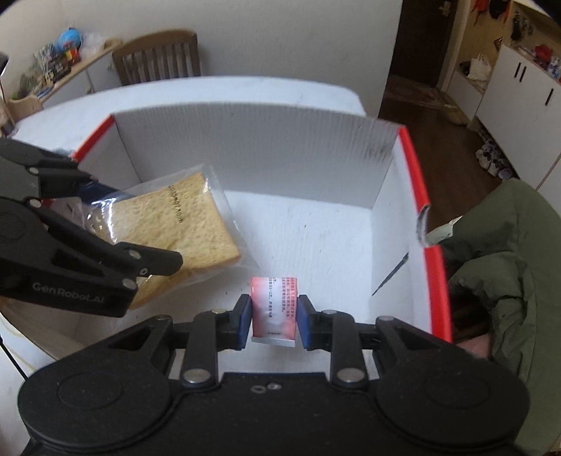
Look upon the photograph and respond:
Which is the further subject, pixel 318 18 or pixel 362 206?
pixel 318 18

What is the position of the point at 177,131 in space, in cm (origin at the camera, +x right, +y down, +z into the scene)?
(-9.1, -10.1, 21.6)

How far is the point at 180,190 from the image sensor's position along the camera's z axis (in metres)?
0.187

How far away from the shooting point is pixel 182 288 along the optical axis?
0.212m

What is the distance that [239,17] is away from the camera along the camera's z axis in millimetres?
784

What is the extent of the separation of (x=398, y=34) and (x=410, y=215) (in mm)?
2761

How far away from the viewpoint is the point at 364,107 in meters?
1.120

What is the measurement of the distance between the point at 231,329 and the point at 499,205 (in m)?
0.468

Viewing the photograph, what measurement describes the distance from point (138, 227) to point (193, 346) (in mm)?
129

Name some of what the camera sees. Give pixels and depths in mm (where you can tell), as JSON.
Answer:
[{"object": "green jacket", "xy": [508, 253]}, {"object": "wooden chair", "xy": [157, 59], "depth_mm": 905}, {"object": "box floor", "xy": [315, 239], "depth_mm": 242}]

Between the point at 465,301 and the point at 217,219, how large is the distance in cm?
47.0

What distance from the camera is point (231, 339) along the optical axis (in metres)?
0.092

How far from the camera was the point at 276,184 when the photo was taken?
25.6 cm

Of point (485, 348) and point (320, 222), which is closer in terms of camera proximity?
point (320, 222)

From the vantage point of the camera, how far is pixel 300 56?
929 millimetres

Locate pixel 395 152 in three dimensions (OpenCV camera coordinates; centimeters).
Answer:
(9.7, -7.1, 18.6)

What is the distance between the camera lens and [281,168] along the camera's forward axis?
0.238 meters
